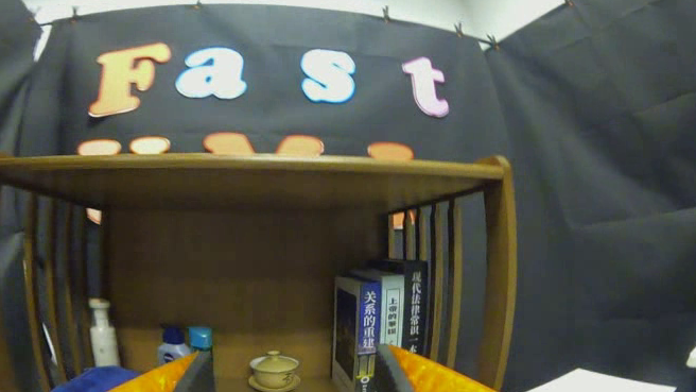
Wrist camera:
Prompt: what is distance of the saucer seen at column 274, row 388 to the camera
Give it in millimeters. Answer in a sentence.
Response: From the lens, the saucer seen at column 274, row 388 is about 485 millimeters away.

Prompt: Looking at this photo, is the point at column 219, row 183 farther from the camera than the point at column 100, row 107?
Response: no

Prompt: Please compute the straight-line distance between the saucer seen at column 274, row 388 and the point at column 428, row 16. Give it in millimeters. Answer in a sentence.
Response: From the saucer seen at column 274, row 388 to the point at column 428, row 16 it is 1988 millimeters.

Prompt: Please identify which of the point at column 428, row 16 and the point at column 386, row 335 is nearest the camera. Answer in a sentence.
Response: Checking the point at column 428, row 16 against the point at column 386, row 335, the one with less depth is the point at column 386, row 335.

Prompt: How far is it from the point at column 520, row 289 over to the point at column 386, row 335? Give it in millimeters. Answer in a sentence.
Response: The real-world distance between the point at column 520, row 289 and the point at column 386, row 335 is approximately 975 millimeters.

